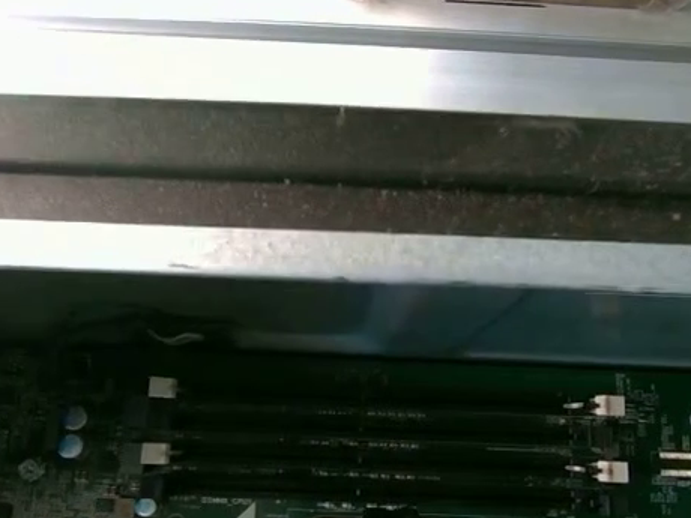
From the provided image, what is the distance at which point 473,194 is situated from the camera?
0.062 meters

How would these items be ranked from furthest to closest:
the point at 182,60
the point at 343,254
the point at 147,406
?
the point at 182,60
the point at 147,406
the point at 343,254

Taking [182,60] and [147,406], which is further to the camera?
[182,60]

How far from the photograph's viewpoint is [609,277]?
0.060 metres

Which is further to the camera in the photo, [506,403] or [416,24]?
[416,24]

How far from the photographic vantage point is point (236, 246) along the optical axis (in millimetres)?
61

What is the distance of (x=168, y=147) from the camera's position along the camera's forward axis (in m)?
0.062

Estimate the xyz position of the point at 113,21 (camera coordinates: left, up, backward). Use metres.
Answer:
(0.101, 0.103, -0.266)

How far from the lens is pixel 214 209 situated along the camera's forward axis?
0.202 ft

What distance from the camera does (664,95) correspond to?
25.5 centimetres

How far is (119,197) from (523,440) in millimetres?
171

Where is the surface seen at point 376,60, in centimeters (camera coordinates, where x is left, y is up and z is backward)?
(-1.3, 8.5, -26.1)

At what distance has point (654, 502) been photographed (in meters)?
0.192

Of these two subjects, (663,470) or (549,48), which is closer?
(663,470)

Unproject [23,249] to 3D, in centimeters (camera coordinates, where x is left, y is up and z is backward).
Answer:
(3.3, 0.1, -6.1)

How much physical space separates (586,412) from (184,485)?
0.444ft

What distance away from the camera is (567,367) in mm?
200

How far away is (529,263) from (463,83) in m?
0.213

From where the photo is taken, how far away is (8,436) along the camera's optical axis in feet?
0.648

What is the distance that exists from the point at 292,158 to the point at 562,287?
31mm

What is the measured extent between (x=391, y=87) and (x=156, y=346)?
0.469 feet

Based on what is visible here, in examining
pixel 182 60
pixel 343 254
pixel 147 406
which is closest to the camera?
pixel 343 254
